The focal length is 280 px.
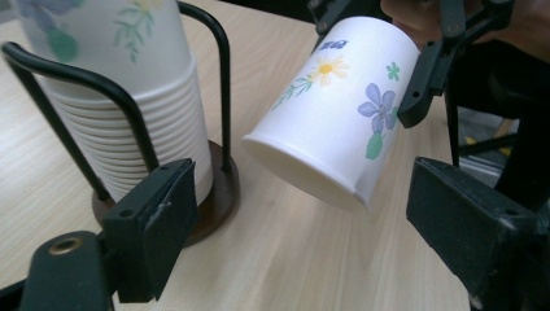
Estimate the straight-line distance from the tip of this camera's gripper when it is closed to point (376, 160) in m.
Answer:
0.034

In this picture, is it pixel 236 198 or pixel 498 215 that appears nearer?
pixel 498 215

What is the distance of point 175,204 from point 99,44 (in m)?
0.074

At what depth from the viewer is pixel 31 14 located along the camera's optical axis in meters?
0.100

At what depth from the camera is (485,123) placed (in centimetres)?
133.1

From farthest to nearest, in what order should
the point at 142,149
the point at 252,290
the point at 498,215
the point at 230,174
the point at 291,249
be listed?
the point at 230,174
the point at 291,249
the point at 252,290
the point at 142,149
the point at 498,215

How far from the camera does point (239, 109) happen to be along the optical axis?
30.7 cm

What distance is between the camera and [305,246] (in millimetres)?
202

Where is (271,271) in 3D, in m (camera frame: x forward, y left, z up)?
(0.187, 0.001, -0.078)

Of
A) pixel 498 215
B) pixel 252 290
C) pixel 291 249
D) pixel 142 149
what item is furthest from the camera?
pixel 291 249

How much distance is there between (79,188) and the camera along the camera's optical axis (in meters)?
0.216

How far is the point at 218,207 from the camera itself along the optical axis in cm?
20.4

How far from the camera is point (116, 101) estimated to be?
0.352 ft

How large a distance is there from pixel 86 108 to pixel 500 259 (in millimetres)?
153

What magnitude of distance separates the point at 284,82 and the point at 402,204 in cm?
20.4

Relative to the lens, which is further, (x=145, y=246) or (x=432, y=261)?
(x=432, y=261)

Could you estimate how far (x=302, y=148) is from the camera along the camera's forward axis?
10.7 centimetres

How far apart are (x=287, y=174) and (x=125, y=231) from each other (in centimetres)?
8.5

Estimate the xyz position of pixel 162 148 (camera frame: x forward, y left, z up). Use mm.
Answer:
(148, 59, 3)

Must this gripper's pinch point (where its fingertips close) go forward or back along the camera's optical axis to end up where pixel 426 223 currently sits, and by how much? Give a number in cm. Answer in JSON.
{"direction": "back", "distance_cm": 3.1}

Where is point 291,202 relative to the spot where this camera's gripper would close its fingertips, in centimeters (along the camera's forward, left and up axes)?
(11.6, -0.3, -3.2)

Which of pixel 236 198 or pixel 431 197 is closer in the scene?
pixel 431 197

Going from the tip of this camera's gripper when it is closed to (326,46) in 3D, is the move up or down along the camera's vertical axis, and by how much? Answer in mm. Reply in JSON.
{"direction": "up", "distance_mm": 59}

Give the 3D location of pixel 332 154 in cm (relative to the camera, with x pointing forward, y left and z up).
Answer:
(10.7, -2.3, 0.0)

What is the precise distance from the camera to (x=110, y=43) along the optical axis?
0.108 meters

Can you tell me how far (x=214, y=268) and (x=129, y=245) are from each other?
134 mm

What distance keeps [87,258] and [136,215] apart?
0.012 m
